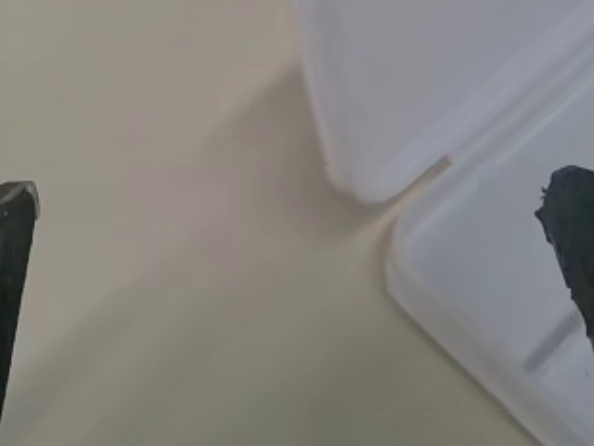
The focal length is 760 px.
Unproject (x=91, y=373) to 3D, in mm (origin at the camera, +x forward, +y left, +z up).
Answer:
(189, 51, -37)

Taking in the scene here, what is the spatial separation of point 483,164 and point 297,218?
0.054 meters

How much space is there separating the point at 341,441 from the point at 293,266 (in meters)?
0.046

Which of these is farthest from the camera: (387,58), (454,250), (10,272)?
(454,250)

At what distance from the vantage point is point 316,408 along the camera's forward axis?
7.36 inches

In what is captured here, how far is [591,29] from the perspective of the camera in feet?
0.755

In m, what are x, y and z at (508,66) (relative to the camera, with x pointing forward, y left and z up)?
(0.212, -0.058, 0.044)

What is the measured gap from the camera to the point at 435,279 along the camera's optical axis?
0.659ft

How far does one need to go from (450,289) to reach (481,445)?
0.038 meters

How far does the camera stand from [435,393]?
0.188m

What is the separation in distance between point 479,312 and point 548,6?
87 mm

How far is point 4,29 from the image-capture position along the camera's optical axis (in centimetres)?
25.0

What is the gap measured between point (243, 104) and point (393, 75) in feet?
0.219

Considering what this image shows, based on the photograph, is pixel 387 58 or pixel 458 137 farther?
pixel 458 137

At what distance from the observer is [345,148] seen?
0.172 m

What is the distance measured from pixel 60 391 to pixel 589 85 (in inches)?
6.73

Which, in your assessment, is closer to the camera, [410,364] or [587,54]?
[410,364]

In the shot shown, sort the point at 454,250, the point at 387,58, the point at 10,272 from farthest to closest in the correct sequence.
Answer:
the point at 454,250 > the point at 387,58 > the point at 10,272

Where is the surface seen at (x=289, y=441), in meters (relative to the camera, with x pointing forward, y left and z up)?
(0.183, 0.002, -0.050)

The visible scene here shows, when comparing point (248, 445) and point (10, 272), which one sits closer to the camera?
point (10, 272)

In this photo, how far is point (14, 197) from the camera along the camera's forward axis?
92 millimetres

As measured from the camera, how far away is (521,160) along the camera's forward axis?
8.52 inches

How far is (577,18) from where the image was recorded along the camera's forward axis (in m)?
0.225
